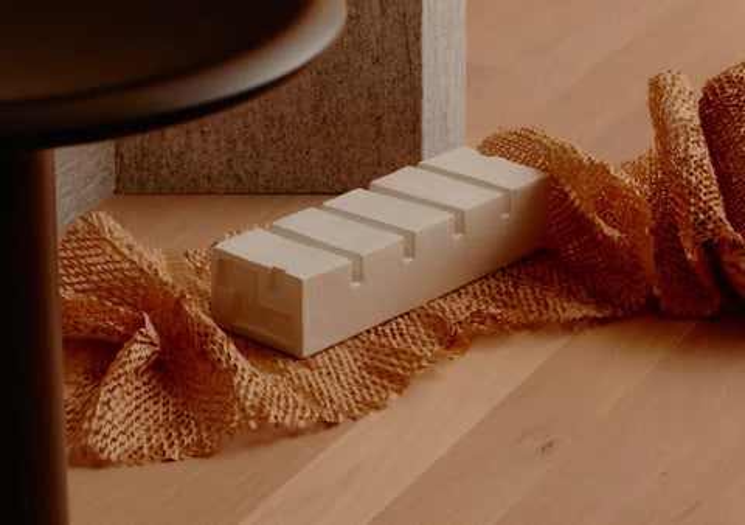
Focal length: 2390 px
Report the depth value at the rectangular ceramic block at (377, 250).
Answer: 1587 mm
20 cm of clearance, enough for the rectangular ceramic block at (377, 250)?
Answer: yes
